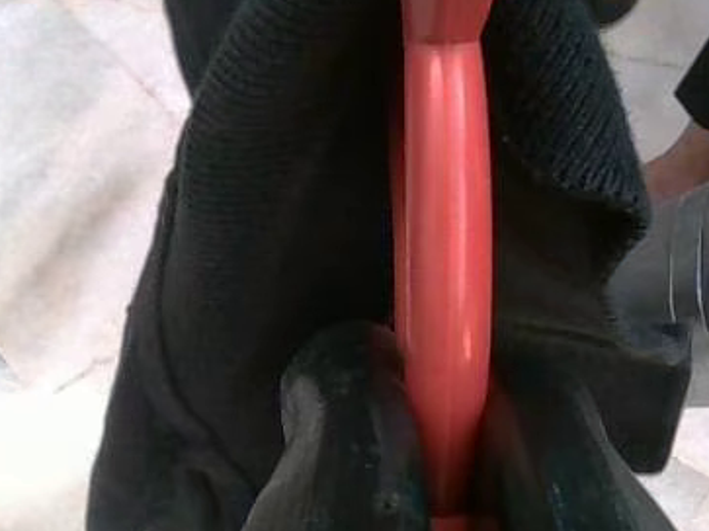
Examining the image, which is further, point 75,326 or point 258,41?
point 75,326

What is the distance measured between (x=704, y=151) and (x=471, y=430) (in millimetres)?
828

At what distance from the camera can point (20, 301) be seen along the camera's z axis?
833 mm

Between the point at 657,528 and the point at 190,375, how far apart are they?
8.7 centimetres

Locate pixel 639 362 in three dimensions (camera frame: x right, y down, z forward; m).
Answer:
(0.045, 0.015, 0.124)

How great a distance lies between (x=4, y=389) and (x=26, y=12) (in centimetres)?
49.0

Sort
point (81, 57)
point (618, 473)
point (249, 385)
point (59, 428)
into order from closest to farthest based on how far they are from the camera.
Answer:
1. point (618, 473)
2. point (249, 385)
3. point (59, 428)
4. point (81, 57)

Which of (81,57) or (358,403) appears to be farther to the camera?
(81,57)

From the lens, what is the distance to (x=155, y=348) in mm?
134

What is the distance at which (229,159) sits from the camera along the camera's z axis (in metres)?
0.09

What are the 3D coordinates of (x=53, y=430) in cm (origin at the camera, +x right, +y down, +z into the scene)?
(-29.6, 16.4, 77.7)

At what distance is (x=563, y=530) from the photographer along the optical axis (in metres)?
0.06

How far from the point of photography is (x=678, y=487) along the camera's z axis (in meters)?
0.86

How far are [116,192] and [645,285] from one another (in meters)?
0.70

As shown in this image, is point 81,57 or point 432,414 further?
point 81,57

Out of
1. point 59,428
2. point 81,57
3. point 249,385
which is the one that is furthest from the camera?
point 81,57

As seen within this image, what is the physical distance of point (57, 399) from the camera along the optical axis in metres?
0.79

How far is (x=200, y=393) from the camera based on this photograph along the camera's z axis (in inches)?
5.36

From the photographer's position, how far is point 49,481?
0.75 m

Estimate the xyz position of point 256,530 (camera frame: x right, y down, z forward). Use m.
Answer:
(-0.008, 0.023, 0.067)

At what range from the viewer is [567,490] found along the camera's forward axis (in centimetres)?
6.4

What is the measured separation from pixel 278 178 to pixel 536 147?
0.03m

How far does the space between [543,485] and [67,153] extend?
0.93 meters
